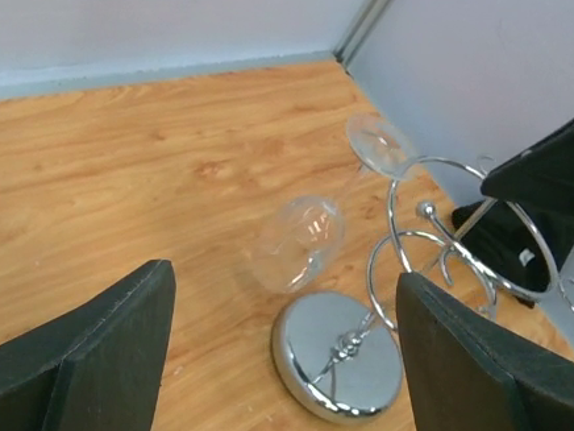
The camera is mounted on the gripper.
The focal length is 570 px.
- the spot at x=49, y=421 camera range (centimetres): 7.4
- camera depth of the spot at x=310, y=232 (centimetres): 49.7
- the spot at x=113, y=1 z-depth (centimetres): 63.7
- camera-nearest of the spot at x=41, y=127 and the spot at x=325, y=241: spot at x=325, y=241
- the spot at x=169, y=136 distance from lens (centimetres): 69.0
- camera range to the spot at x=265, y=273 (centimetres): 60.2
